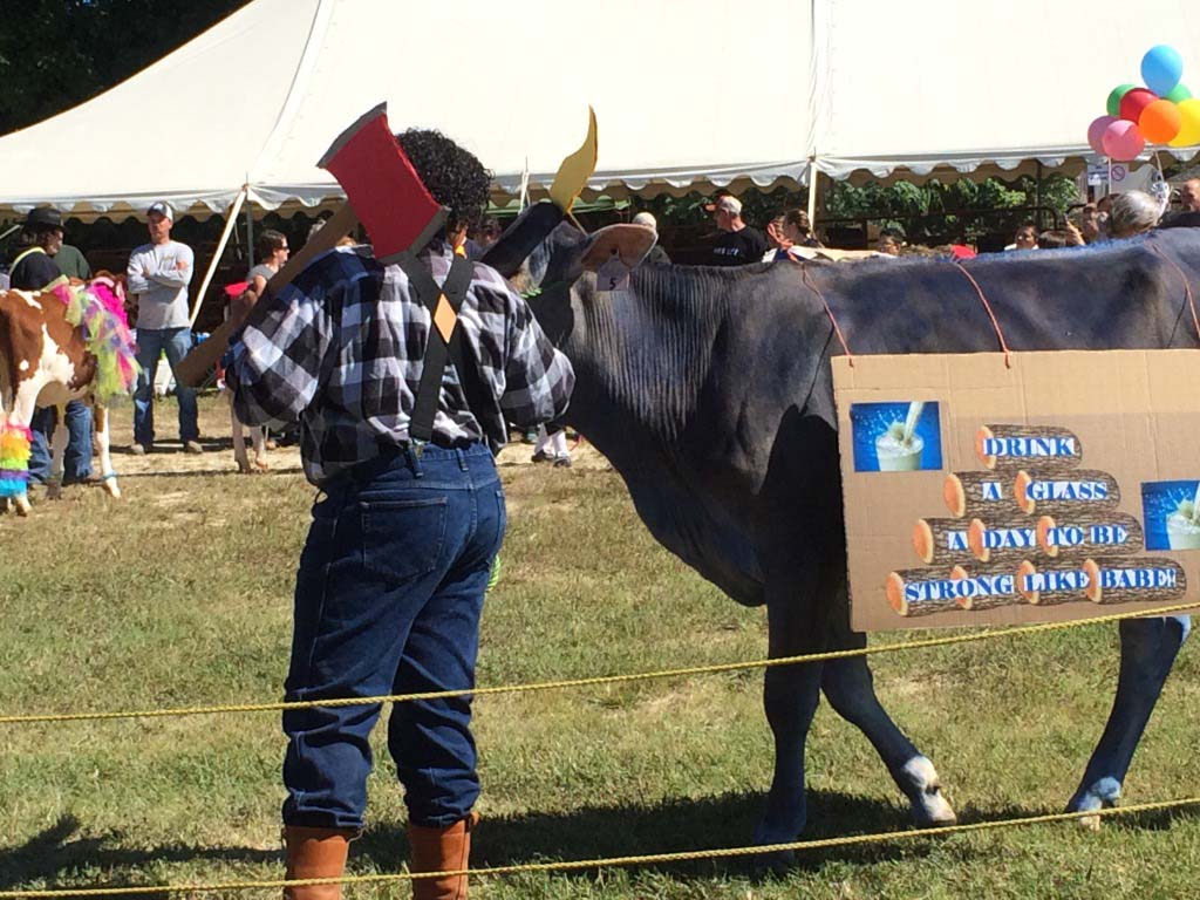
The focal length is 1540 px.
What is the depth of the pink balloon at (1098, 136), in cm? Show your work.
Edge pixels: (1107, 114), (1096, 154)
Real span ≈ 32.5 cm
Apparent span = √((1107 - 1096)² + (154 - 114)²) = 41 px
Depth = focal length × real span / apparent span = 1540 × 32.5 / 41 = 1220.7 cm
